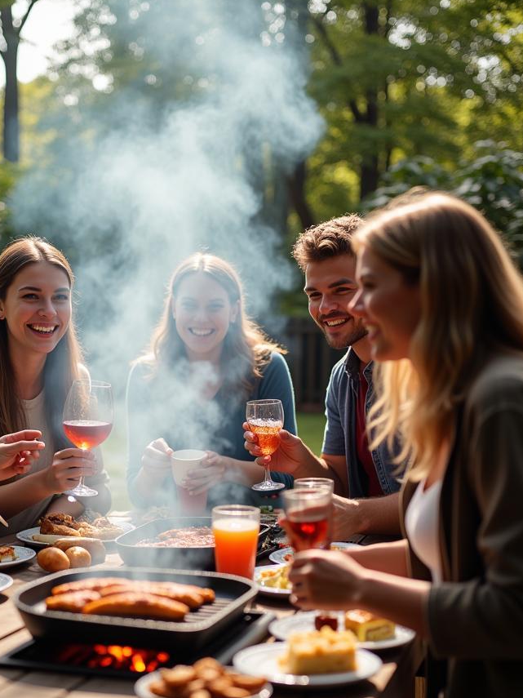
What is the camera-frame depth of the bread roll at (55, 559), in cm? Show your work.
Edges: (36, 560), (70, 560)
True span parallel to the image plane ~ 11.0 cm
Apparent span = 70 - 36 = 34 px
Focal length ~ 940 px
Distance from the camera = focal length * true span / apparent span = 940 * 11.0 / 34 = 304.1 cm
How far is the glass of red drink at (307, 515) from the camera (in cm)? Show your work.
Edges: (307, 486), (307, 550)
True span parallel to the image plane ~ 15.7 cm
Apparent span = 550 - 486 = 64 px
Distance from the camera = focal length * true span / apparent span = 940 * 15.7 / 64 = 230.6 cm
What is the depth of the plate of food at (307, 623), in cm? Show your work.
Edges: (271, 623), (414, 638)
True span parallel to the image plane ~ 36.5 cm
Apparent span = sqrt((414 - 271)**2 + (638 - 623)**2) = 144 px
Distance from the camera = focal length * true span / apparent span = 940 * 36.5 / 144 = 238.3 cm
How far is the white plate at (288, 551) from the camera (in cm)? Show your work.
Edges: (270, 561), (357, 544)
True span parallel to the image plane ~ 29.9 cm
Apparent span = sqrt((357 - 270)**2 + (561 - 544)**2) = 89 px
Distance from the camera = focal length * true span / apparent span = 940 * 29.9 / 89 = 315.8 cm
